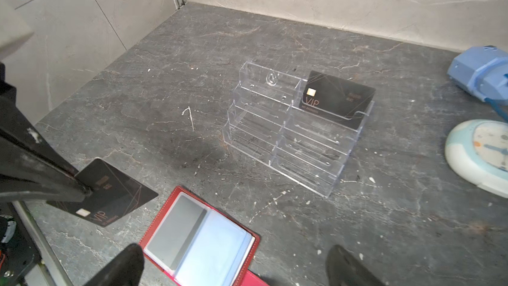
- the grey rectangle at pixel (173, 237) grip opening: 5.5 centimeters
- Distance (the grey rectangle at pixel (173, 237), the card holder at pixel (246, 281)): 12.0 centimeters
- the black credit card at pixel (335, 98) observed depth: 28.6 centimeters
